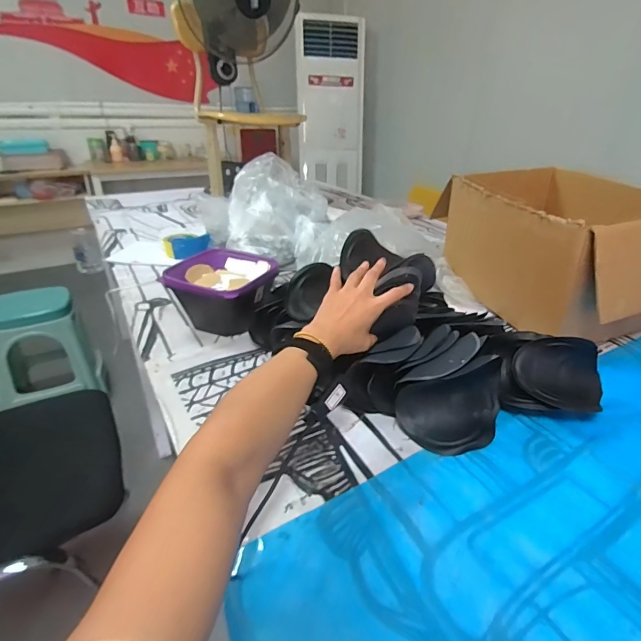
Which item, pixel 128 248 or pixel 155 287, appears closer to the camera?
pixel 155 287

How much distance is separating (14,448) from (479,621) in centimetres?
118.9

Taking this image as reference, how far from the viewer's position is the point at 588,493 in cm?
50.9

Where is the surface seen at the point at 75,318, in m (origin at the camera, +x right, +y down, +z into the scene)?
(-1.027, -0.012, 1.956)

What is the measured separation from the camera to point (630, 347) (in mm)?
819

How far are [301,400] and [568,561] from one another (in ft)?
1.100

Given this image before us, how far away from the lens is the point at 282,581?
1.452 feet

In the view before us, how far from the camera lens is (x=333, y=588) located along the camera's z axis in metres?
0.432

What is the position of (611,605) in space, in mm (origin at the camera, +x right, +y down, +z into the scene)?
(289, 281, 397)

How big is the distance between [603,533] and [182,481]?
460 millimetres

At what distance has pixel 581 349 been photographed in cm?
64.7

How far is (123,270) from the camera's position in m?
1.280

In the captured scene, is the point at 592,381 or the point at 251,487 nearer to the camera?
the point at 251,487

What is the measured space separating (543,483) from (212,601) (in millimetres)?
416

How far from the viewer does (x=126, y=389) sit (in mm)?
2172

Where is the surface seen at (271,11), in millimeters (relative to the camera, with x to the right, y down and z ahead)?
(-167, -1123, 1544)

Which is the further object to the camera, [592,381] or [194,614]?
[592,381]

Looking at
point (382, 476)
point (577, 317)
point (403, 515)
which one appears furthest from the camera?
point (577, 317)

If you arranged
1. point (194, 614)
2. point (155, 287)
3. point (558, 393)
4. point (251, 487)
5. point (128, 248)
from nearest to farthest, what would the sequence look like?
point (194, 614)
point (251, 487)
point (558, 393)
point (155, 287)
point (128, 248)

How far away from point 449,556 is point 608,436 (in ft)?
1.090

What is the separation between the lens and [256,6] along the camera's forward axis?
4.848 ft

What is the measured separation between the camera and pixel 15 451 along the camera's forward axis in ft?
3.824

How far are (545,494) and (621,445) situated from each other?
0.174 meters
